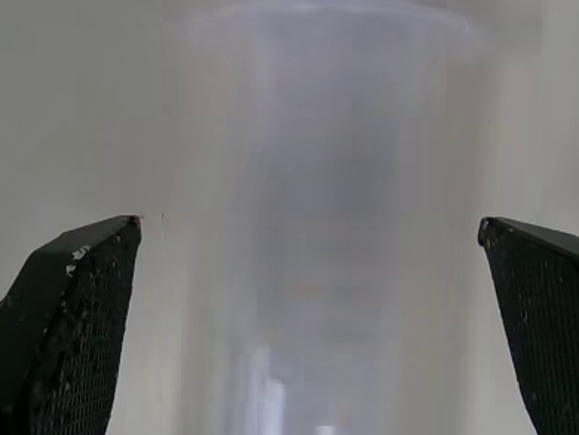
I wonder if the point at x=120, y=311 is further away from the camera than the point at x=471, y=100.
No.
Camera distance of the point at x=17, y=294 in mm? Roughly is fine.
67
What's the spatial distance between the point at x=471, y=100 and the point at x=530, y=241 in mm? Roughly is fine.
72
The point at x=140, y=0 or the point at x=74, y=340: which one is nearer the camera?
point at x=74, y=340
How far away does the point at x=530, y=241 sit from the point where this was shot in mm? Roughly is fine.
88
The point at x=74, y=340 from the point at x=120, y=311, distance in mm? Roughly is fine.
23
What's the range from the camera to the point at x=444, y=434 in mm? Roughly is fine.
137
